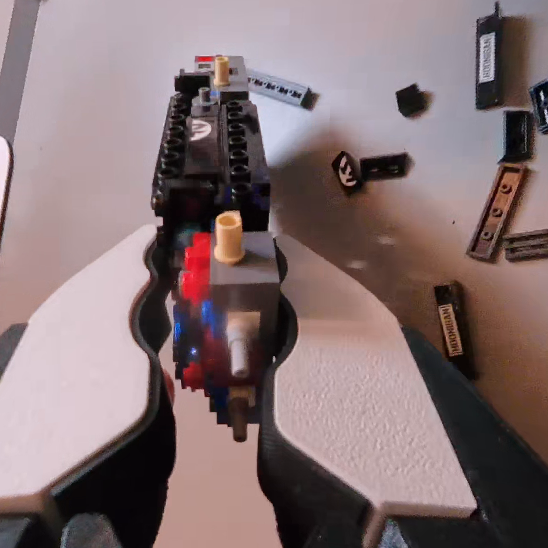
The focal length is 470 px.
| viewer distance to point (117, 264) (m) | 0.106 |
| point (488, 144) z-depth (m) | 0.170 |
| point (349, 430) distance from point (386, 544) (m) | 0.015 |
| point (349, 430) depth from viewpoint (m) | 0.074 |
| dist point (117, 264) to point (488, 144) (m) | 0.132 |
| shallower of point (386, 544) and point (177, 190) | point (386, 544) |
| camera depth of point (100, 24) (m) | 0.309 |
